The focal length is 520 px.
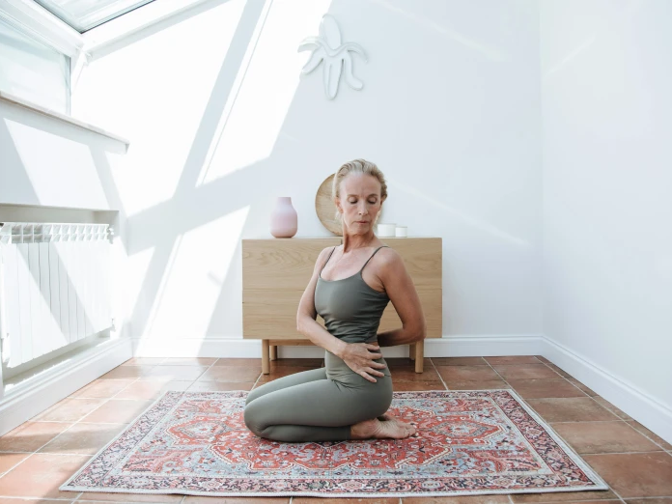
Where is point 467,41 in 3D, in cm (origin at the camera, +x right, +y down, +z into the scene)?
(89, -143, 350)

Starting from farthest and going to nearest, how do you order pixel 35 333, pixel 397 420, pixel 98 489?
pixel 35 333 > pixel 397 420 > pixel 98 489

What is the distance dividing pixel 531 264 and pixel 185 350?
8.13 ft

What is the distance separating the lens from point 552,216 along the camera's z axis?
11.0 ft

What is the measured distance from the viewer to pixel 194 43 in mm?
3593

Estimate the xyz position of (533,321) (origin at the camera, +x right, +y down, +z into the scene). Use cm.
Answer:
(136, 48, 357)

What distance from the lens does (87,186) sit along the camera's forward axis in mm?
3159

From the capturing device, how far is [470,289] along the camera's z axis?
11.7 ft

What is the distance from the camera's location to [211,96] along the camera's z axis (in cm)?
357

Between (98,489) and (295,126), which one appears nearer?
(98,489)

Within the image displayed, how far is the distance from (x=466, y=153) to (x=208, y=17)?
201cm

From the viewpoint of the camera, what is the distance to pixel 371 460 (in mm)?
1949

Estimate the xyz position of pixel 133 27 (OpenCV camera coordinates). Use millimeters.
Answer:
(-1388, -1541, 3553)

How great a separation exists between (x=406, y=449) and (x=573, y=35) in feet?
8.26

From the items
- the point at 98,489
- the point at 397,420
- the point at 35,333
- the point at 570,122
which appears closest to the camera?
the point at 98,489

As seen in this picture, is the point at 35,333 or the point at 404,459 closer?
the point at 404,459

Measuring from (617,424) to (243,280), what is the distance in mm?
2110

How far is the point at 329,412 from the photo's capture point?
200cm

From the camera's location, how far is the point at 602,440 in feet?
6.96

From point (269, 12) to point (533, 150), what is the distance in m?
2.04

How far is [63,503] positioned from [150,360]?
6.28 ft

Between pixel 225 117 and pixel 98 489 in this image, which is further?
pixel 225 117

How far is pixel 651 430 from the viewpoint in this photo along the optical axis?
2242 mm
